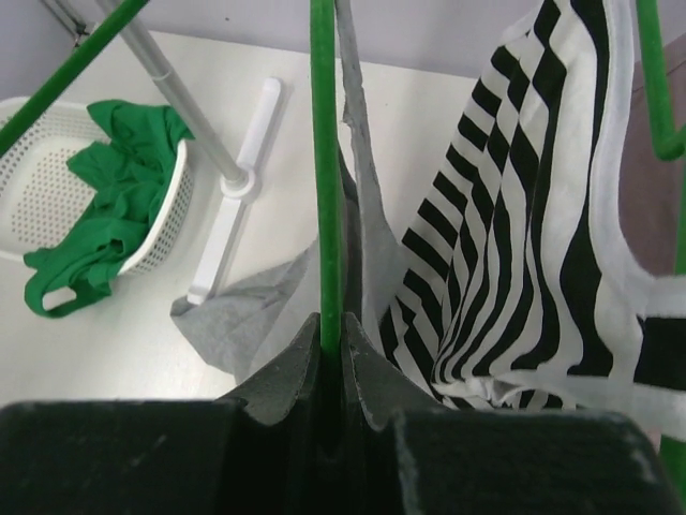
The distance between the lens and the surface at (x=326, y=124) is 11.1 centimeters.
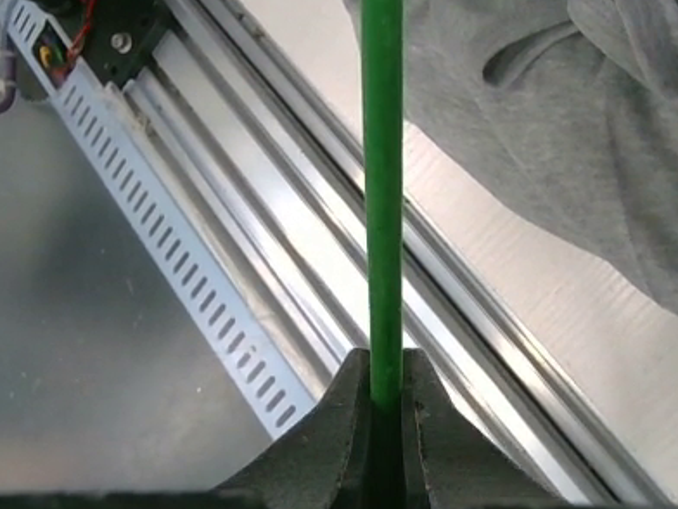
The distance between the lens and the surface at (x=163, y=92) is 45.3 centimeters.
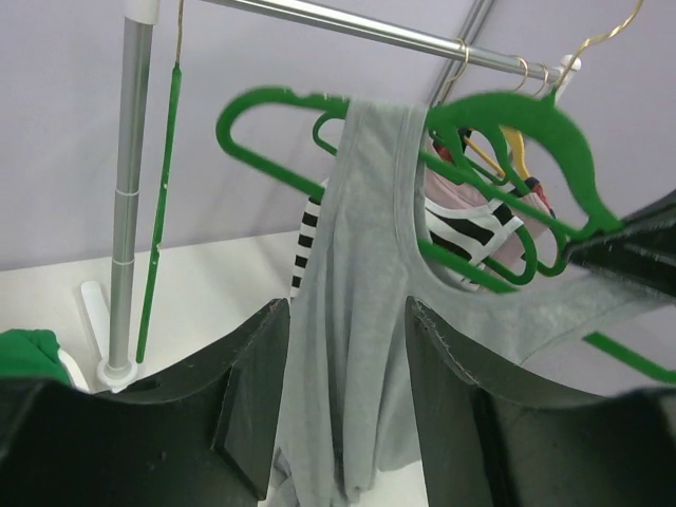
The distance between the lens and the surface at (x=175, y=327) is 71.7 centimeters.
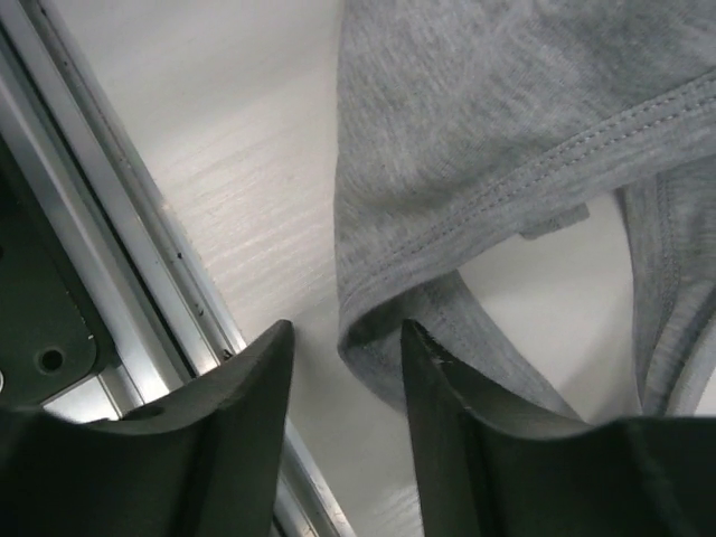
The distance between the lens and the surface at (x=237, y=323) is 15.4 centimeters.
